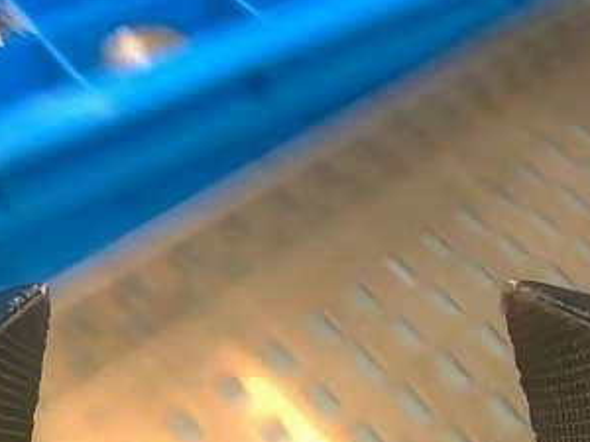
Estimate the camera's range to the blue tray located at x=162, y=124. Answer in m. Roughly 0.199 meters from the viewpoint.
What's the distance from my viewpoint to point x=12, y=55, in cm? Around 22.5 centimeters.
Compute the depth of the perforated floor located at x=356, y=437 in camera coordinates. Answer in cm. 19.1 centimeters from the camera.
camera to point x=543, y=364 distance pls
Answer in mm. About 98 millimeters from the camera.
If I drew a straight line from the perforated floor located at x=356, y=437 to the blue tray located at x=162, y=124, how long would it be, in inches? Roughly 3.6 inches in a straight line.
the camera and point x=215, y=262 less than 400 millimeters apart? yes
